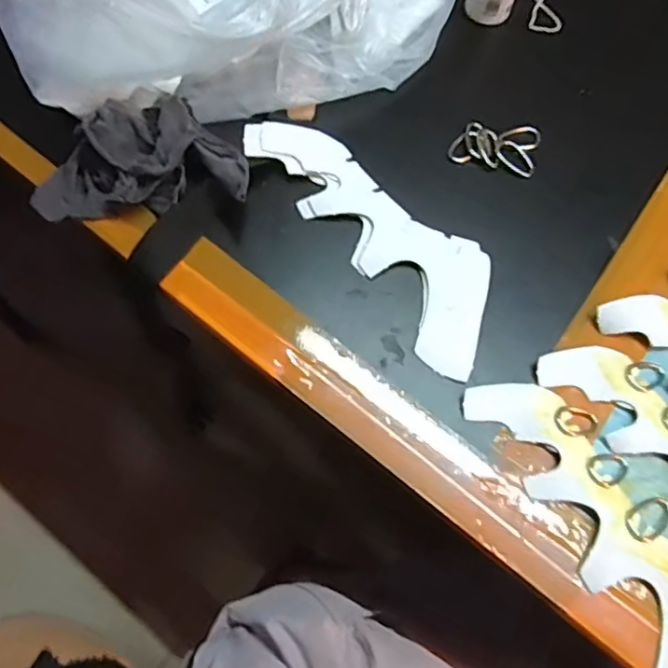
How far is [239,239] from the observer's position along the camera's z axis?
0.424 metres

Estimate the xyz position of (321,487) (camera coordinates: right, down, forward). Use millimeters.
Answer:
(-20, 242, 961)

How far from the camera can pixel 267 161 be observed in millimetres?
437

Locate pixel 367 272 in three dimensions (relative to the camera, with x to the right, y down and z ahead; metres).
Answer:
(0.023, -0.042, 0.418)

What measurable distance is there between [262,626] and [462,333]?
0.279 metres

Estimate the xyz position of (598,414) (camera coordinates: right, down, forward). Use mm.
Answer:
(168, 51, 389)

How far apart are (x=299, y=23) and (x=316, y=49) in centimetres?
2.5

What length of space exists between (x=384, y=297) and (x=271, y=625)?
10.67 inches

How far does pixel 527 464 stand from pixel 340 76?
12.25 inches

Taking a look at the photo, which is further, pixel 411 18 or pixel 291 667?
pixel 411 18

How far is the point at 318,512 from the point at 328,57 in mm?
687

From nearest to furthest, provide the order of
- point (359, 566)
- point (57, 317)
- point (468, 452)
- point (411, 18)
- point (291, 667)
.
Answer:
point (468, 452) → point (291, 667) → point (411, 18) → point (359, 566) → point (57, 317)

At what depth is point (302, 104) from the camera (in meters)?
0.459

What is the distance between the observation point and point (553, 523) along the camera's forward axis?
35.9 centimetres

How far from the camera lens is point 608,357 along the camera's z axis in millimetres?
403

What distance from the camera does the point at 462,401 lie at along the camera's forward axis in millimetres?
385

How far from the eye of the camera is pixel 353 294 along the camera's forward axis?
0.415 m

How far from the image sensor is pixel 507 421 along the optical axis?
383 mm

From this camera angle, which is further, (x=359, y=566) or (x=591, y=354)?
(x=359, y=566)

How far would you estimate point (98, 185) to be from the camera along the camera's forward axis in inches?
16.60

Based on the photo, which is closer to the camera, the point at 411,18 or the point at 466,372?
the point at 466,372

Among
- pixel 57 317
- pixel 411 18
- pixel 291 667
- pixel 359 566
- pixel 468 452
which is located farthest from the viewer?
pixel 57 317

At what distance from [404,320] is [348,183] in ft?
0.368
